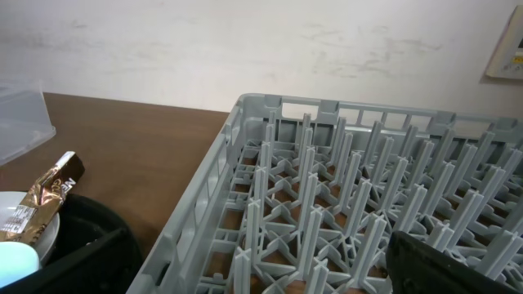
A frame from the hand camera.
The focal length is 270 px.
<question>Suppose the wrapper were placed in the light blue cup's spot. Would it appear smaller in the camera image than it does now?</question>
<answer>no</answer>
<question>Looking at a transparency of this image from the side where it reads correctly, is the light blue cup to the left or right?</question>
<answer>left</answer>
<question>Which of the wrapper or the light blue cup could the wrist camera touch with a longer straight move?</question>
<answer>the wrapper</answer>
